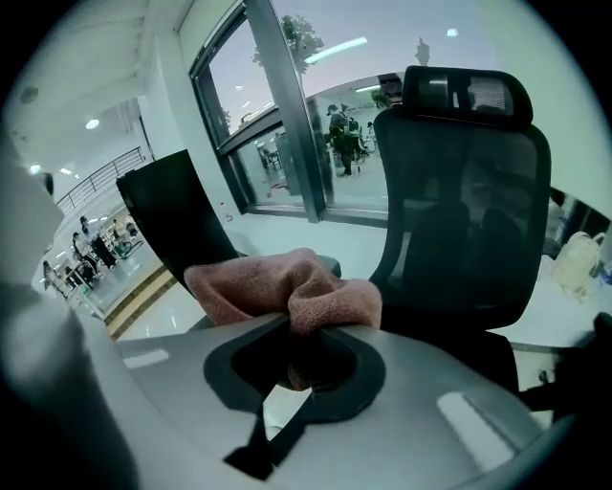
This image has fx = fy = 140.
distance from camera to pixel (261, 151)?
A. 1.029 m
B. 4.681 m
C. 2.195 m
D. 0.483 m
A.
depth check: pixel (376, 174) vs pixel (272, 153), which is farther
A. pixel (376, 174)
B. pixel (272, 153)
B.
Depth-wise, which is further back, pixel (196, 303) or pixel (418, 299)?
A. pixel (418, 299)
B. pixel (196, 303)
B.
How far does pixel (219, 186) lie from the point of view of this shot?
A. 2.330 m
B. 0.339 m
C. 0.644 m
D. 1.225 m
D.
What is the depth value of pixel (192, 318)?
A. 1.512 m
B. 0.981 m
B.
